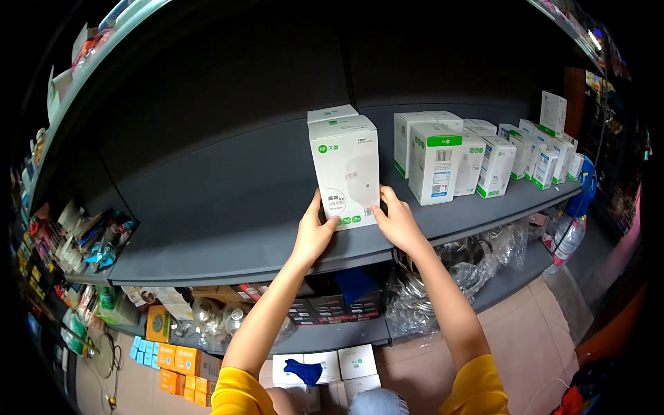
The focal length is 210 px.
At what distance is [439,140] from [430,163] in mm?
49

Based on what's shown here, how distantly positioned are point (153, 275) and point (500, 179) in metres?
0.91

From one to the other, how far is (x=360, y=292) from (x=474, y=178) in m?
0.41

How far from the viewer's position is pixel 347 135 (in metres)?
0.31

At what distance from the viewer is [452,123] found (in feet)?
1.48

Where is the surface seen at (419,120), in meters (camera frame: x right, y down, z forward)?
(0.204, -0.207, 0.444)

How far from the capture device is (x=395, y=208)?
0.33 meters

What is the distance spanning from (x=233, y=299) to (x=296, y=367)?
0.32 metres

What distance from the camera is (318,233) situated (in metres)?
0.32

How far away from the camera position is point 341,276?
0.52 meters

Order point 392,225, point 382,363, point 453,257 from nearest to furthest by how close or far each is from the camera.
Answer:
point 392,225 → point 453,257 → point 382,363

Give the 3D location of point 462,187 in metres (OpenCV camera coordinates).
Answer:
(0.303, -0.047, 0.432)

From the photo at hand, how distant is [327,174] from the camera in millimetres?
340

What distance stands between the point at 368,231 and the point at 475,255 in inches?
14.94

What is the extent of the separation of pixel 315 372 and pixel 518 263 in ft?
2.23

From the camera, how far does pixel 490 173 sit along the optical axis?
0.39m

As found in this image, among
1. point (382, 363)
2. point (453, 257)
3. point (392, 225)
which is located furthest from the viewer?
point (382, 363)

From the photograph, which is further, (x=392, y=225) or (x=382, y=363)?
(x=382, y=363)

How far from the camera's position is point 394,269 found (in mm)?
569

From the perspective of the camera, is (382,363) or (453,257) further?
(382,363)

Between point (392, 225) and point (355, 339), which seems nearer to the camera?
point (392, 225)

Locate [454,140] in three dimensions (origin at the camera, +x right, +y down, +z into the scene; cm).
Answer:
(23.5, -13.0, 34.8)

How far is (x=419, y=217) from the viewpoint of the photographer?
1.400 feet
